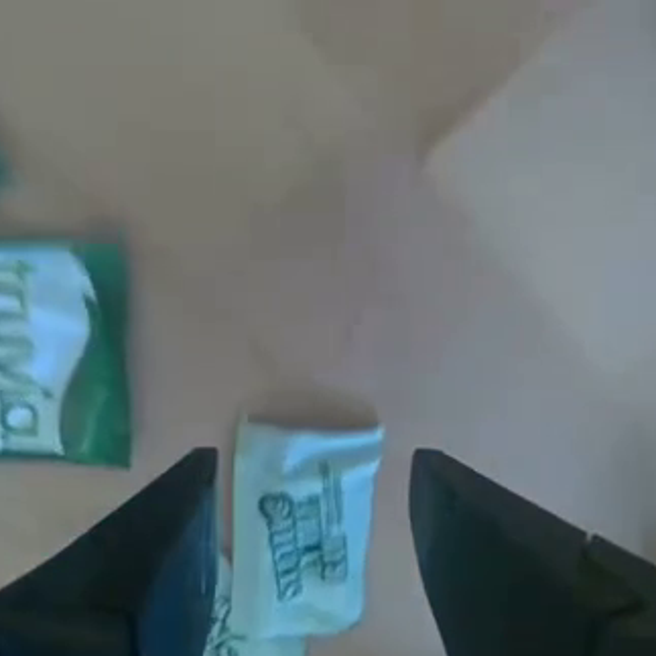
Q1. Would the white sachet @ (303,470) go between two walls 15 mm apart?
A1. no

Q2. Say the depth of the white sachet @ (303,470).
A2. Its depth is about 155 mm.

